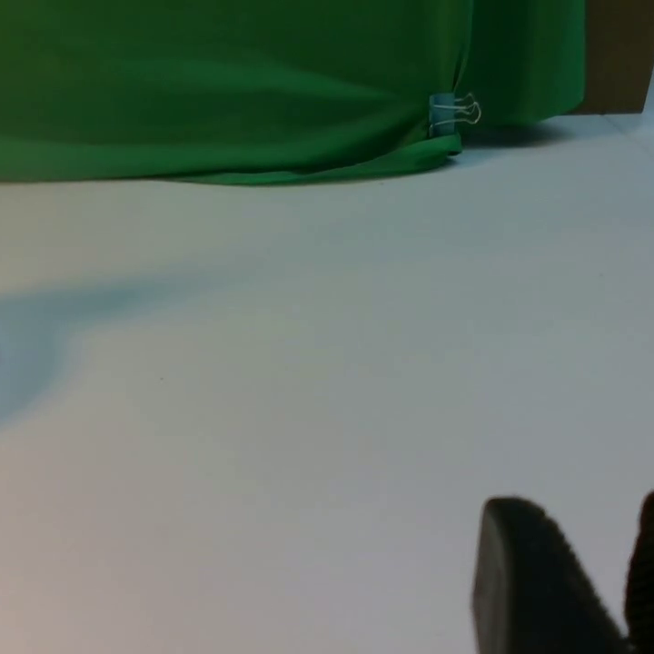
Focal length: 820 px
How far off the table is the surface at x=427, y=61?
8 centimetres
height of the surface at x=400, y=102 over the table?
5 centimetres
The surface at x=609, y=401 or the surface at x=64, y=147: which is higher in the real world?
the surface at x=64, y=147
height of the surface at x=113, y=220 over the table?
0 centimetres
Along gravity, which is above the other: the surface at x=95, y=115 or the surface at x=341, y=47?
the surface at x=341, y=47
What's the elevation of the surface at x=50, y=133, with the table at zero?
3 centimetres
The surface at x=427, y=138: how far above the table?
2 centimetres
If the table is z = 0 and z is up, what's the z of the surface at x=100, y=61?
9 centimetres
